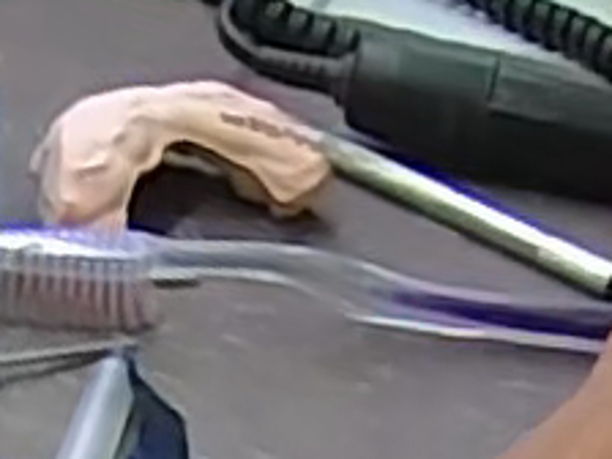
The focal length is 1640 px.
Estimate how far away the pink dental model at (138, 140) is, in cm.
37.9
